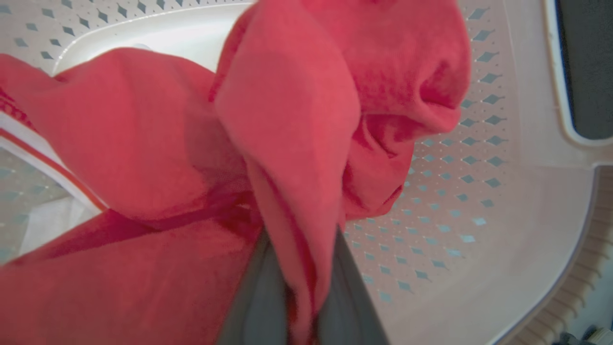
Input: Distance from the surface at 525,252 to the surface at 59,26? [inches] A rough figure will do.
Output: 11 in
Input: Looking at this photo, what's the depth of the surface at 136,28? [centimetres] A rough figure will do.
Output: 16 cm
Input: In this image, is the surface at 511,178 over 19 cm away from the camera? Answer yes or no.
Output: No
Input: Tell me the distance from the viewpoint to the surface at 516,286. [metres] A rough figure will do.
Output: 0.10 m
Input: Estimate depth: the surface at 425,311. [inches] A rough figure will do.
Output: 4 in
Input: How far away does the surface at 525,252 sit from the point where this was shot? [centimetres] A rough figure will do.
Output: 10 cm
